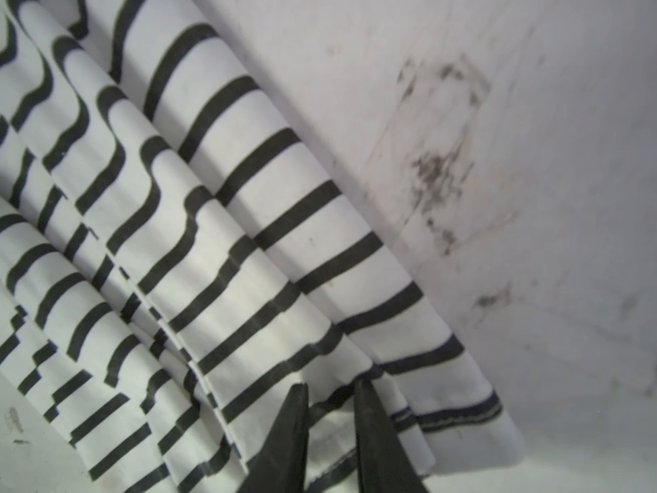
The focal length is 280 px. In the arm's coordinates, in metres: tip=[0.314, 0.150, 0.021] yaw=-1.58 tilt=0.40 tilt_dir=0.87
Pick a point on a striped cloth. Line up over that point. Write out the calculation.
Striped cloth: pixel (167, 274)
Spot straight below the gripper: (326, 396)
Offset right in the image ~ -0.057 m
Offset up in the image ~ 0.036 m
Image right, in the arm's axes = (cos(yaw), sin(yaw)) = (cos(-1.58), sin(-1.58)) = (-0.009, -1.000)
Image up, in the arm's axes = (-sin(yaw), cos(yaw)) = (1.000, -0.009)
Move = offset right * image right + offset up * image up = -0.057 * (-0.009, -1.000) + 0.036 * (1.000, -0.009) = (0.037, 0.057) m
New position = tip + move = (0.314, 0.150) + (0.037, 0.057) = (0.351, 0.207) m
Distance to move = sqrt(0.037**2 + 0.057**2) = 0.068 m
Already lined up (within 0.02 m)? 0.068 >= 0.02, so no
